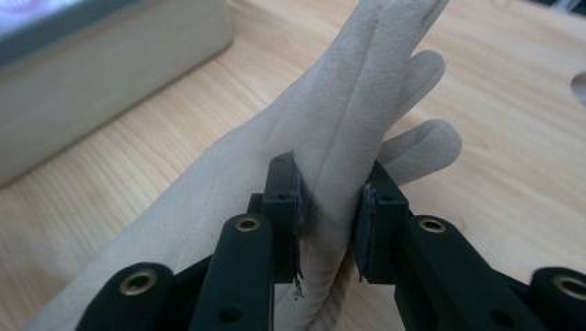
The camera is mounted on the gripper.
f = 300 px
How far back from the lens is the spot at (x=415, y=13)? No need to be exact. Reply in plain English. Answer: 78 mm.
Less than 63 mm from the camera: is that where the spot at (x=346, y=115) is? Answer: No.
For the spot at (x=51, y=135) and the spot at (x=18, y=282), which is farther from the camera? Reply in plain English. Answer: The spot at (x=51, y=135) is deeper.
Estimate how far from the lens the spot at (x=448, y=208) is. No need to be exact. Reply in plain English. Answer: Depth: 181 mm.
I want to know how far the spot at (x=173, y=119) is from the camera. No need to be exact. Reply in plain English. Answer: It's 240 mm away.
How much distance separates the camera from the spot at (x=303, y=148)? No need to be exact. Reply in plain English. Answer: 96 mm from the camera.
